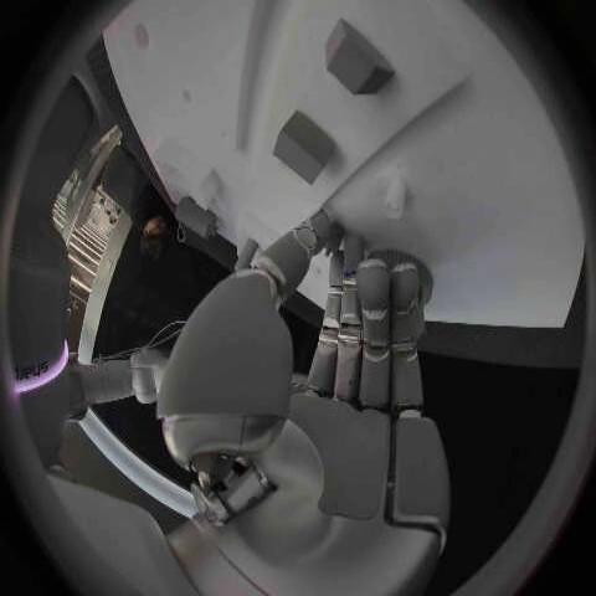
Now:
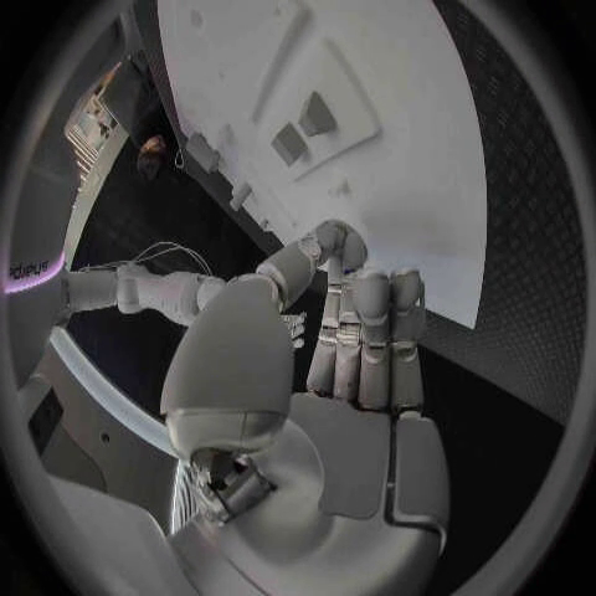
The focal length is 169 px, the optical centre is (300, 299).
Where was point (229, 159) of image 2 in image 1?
[225, 216]
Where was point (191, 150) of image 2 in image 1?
[182, 218]
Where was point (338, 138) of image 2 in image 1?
[396, 101]
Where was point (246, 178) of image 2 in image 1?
[248, 233]
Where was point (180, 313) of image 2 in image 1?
hidden
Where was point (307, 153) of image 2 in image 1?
[336, 155]
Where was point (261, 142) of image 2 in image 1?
[257, 173]
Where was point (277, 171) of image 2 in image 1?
[287, 209]
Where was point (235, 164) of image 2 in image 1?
[233, 219]
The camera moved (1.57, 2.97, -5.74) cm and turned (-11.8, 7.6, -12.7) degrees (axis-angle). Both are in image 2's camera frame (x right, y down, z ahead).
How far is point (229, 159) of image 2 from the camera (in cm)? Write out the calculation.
Match in image 1: (225, 216)
Lens distortion: too large to triangulate
Estimated depth ≈ 22.8 cm
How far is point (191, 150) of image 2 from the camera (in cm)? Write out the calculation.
Match in image 1: (182, 218)
Lens distortion: too large to triangulate
Estimated depth ≈ 21.0 cm
